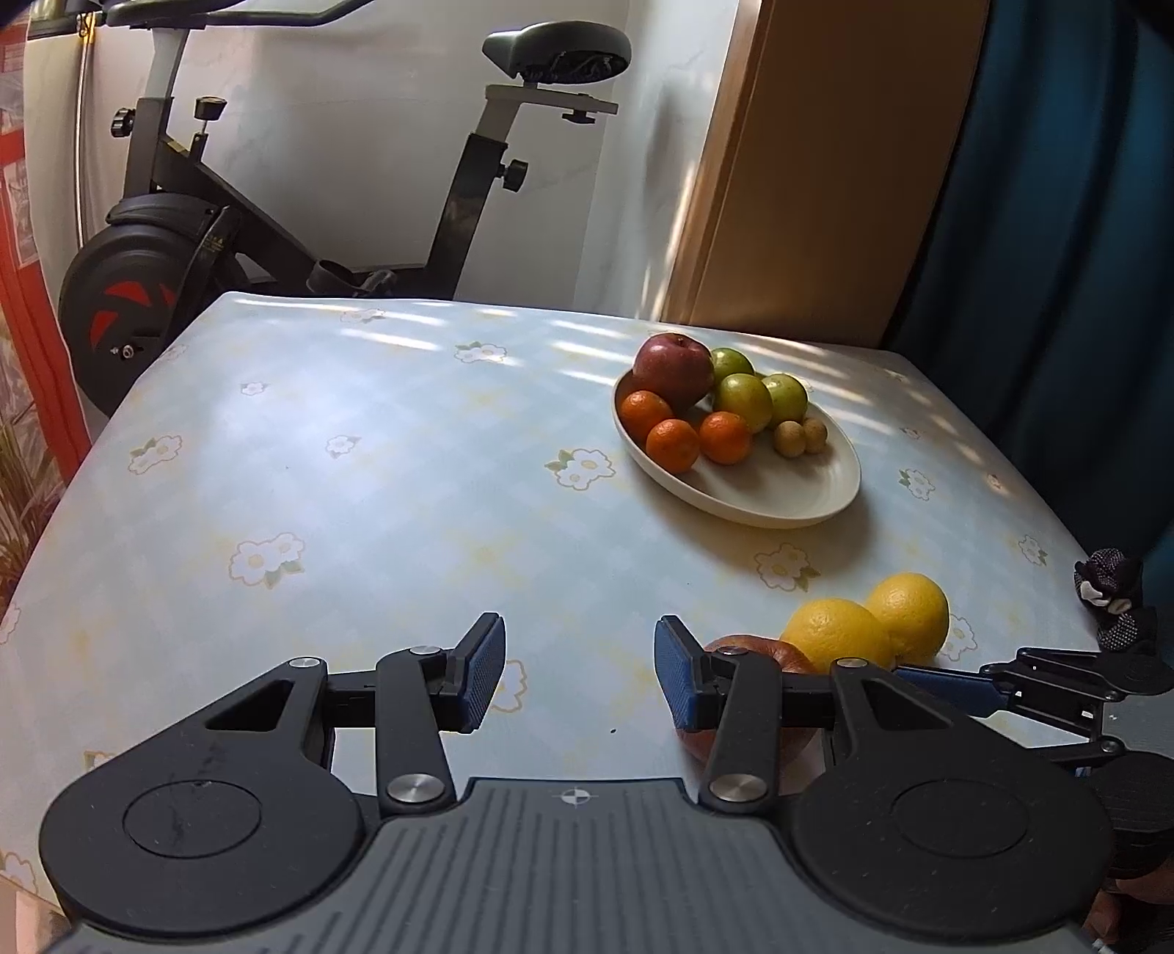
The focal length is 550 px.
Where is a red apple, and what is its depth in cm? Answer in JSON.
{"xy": [670, 365], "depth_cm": 38.1}
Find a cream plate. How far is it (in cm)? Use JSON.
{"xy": [768, 488], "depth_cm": 37.5}
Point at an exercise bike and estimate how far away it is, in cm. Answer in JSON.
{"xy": [169, 249], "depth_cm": 65.8}
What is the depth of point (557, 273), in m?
1.157
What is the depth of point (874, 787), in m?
0.054
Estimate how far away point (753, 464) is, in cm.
39.3
